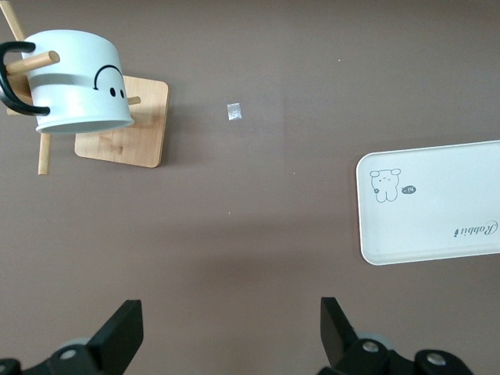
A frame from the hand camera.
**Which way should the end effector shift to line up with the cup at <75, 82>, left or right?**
left

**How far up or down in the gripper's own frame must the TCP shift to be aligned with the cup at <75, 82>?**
up by 15.4cm

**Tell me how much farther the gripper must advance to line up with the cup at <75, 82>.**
13.5cm

